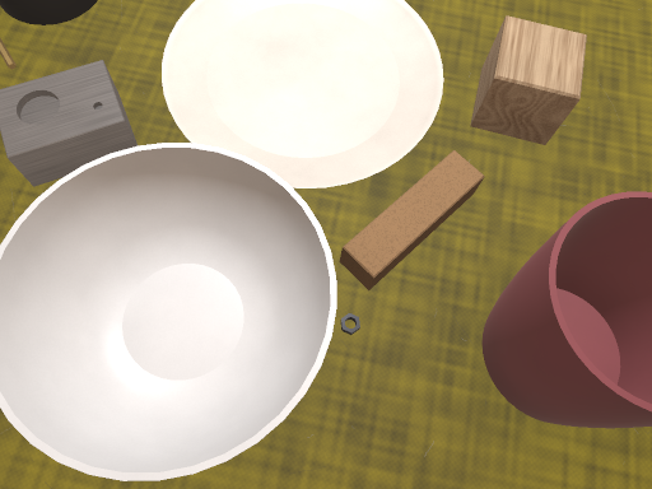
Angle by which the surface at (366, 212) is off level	0°
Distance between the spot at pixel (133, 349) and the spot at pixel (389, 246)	14.4 cm
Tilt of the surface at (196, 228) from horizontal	39°
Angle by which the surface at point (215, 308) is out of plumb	90°
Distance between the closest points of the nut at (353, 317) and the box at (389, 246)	1.7 cm
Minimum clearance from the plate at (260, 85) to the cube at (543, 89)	2.3 cm
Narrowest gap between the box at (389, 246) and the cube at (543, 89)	3.7 cm
